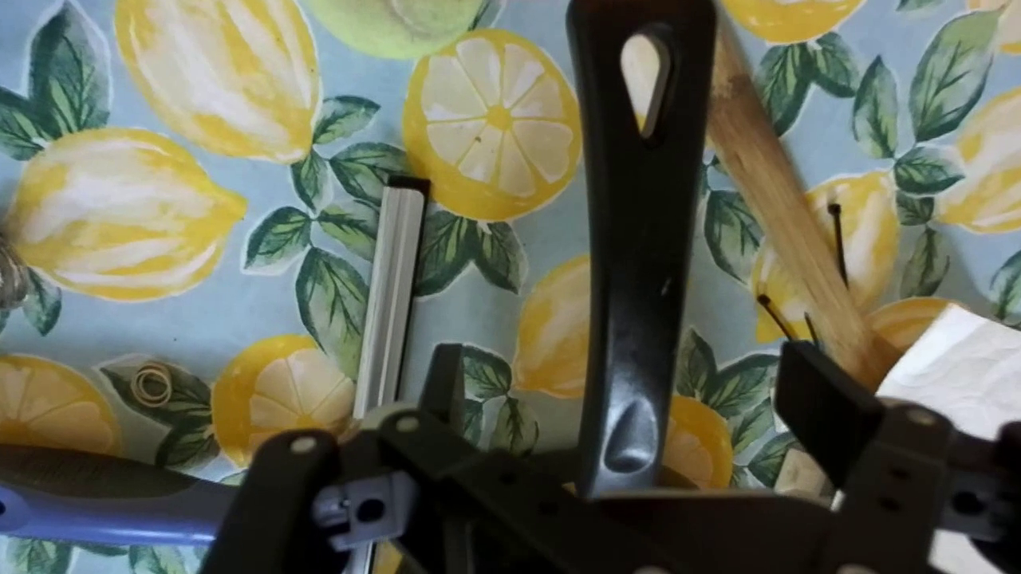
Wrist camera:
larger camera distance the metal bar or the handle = the metal bar
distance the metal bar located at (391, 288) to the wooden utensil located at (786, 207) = 180 millimeters
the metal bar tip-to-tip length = 101 millimeters
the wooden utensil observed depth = 265 millimeters
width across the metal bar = 18 millimeters
